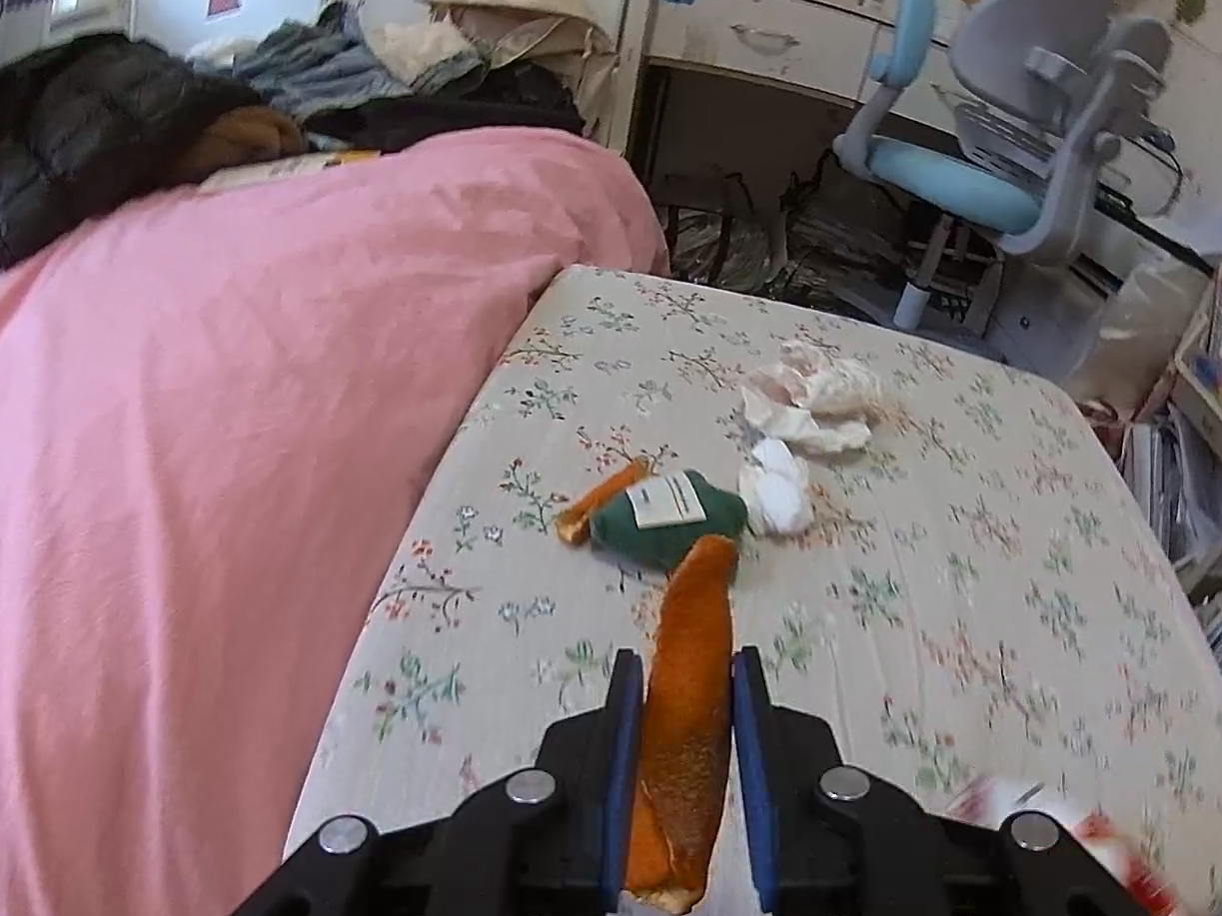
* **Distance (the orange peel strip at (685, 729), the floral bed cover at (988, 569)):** 11 inches
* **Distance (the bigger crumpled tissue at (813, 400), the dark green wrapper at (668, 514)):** 6 inches
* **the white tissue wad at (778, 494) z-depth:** 12 inches
